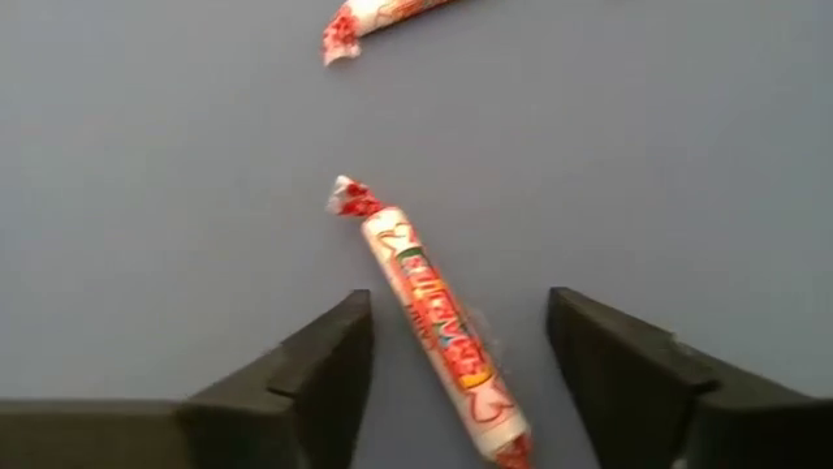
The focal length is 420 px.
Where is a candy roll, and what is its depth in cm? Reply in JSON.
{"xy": [496, 424], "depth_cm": 9.0}
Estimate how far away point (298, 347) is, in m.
0.07
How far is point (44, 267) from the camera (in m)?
0.12
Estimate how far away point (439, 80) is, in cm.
13.6
